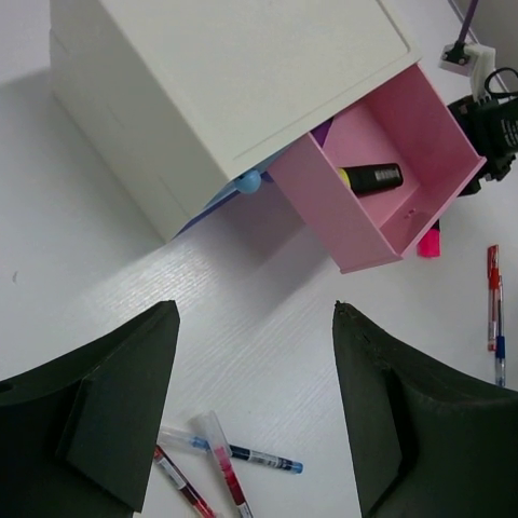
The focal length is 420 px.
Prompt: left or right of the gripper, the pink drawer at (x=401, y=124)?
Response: right

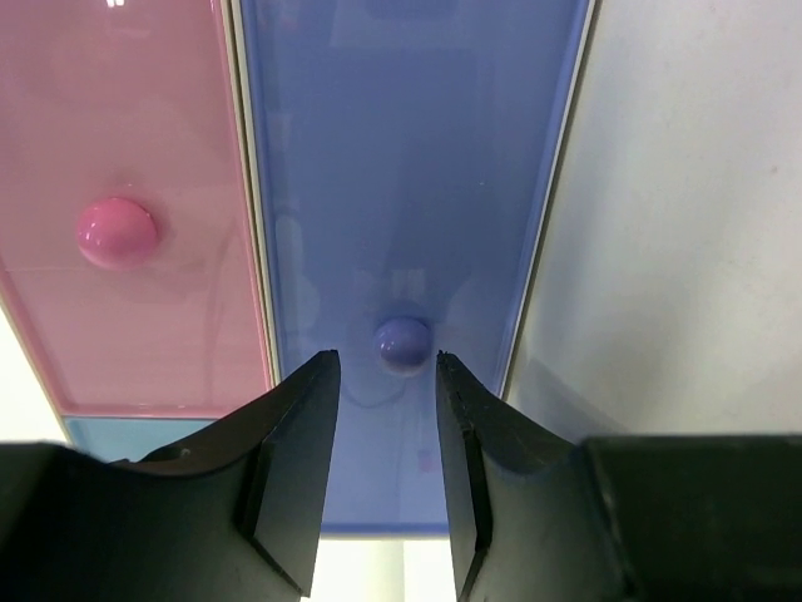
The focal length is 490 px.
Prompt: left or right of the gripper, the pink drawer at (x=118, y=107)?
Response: left

